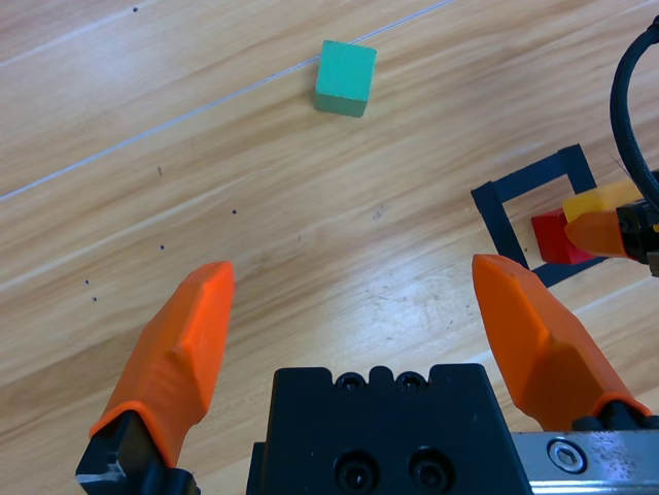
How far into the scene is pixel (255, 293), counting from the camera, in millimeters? Roughly 340 mm.
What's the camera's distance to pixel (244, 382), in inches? Roughly 13.4 in.
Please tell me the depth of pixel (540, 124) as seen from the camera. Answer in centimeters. Roughly 34.1 cm.
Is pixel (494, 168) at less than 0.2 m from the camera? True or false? False.
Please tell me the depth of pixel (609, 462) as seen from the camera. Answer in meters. Roughly 0.065 m.
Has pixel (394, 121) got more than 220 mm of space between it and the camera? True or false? True.
